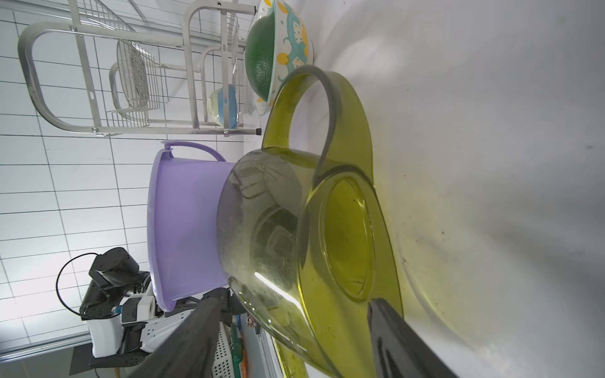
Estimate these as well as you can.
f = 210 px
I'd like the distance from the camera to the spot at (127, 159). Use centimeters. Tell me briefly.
In camera coordinates, the spot at (127, 159) has a depth of 74.3 cm.
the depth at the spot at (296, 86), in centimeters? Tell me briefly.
Relative to the camera, the spot at (296, 86) sits at a depth of 17.9 cm.
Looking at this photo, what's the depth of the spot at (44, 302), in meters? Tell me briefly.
The spot at (44, 302) is at a depth of 0.754 m.
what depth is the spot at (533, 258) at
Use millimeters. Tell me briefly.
From where the picture was taken, the spot at (533, 258) is about 81 mm away.
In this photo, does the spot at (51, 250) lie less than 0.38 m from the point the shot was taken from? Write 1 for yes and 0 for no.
0
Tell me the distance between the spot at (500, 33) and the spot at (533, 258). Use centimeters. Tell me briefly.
Straight-line distance, the spot at (500, 33) to the spot at (533, 258): 8.4 cm.
